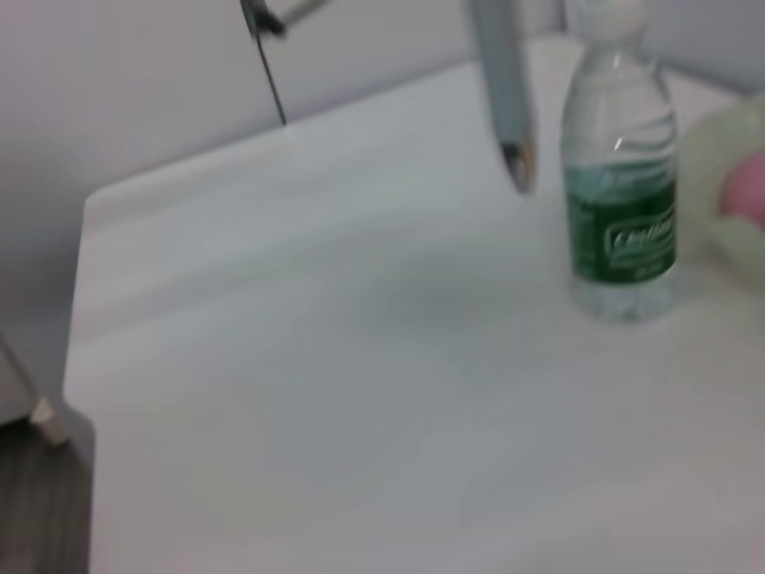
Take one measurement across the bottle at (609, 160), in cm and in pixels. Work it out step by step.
Real size ≈ 5.7 cm
Endpoints: (562, 160), (675, 160)
Size in the image = 675 − 562 = 113 px
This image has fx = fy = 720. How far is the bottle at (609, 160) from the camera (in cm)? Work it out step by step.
Distance = focal length × real size ÷ size in the image = 720 × 5.7 ÷ 113 = 36.3 cm
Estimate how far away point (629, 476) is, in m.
0.337
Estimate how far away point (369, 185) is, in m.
0.665
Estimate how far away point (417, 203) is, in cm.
61.4
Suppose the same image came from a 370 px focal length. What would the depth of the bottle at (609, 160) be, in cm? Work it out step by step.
Distance = focal length × real size ÷ size in the image = 370 × 5.7 ÷ 113 = 18.7 cm
